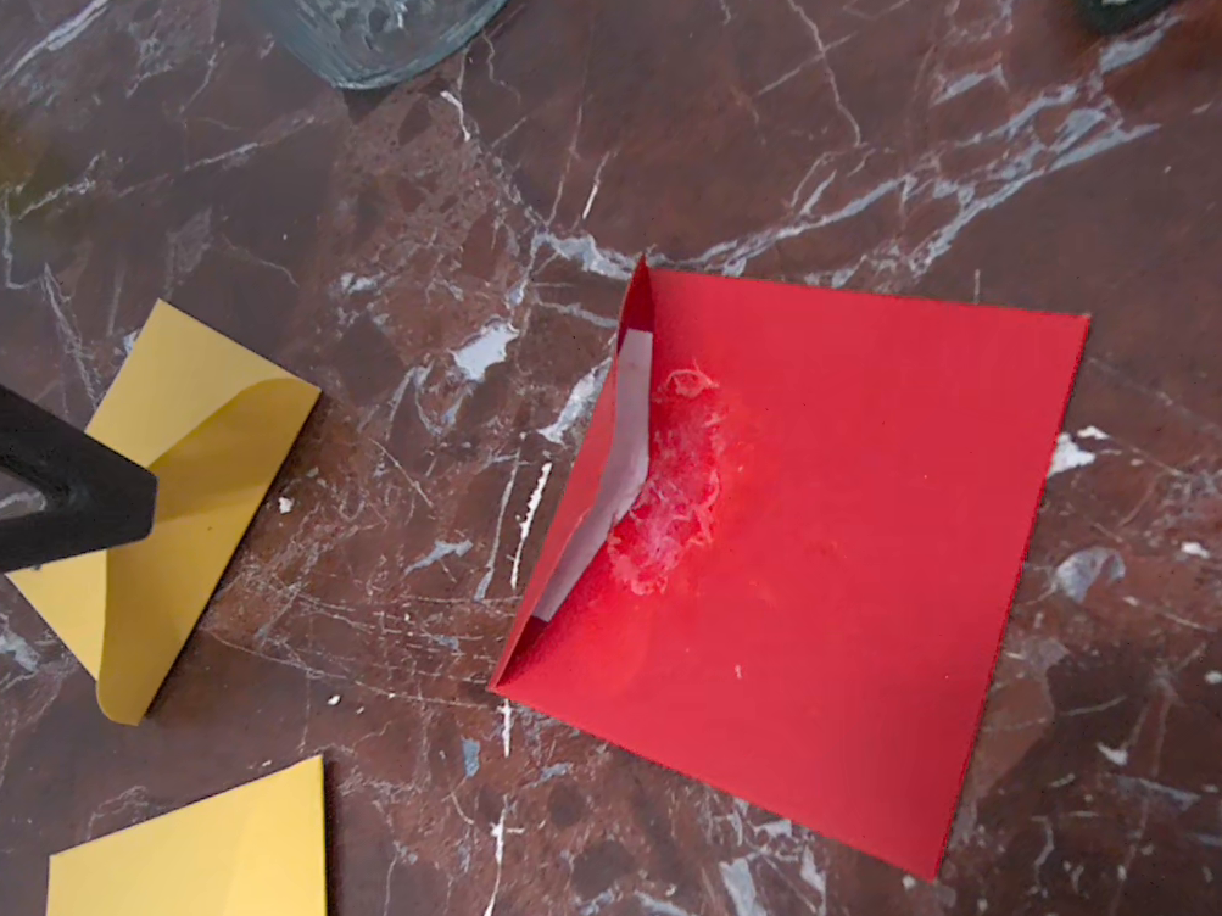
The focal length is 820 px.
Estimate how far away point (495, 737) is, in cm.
20.0
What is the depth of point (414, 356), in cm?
24.8
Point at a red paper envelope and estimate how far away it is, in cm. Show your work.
Position in the image: (764, 607)
Endpoints: (713, 784), (848, 292)
Apparent size = sqrt((848 - 713)**2 + (784 - 292)**2) = 510 px
Physical size ~ 10.9 cm
Depth = focal length * physical size / apparent size = 820 * 10.9 / 510 = 17.5 cm
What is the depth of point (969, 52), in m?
0.200
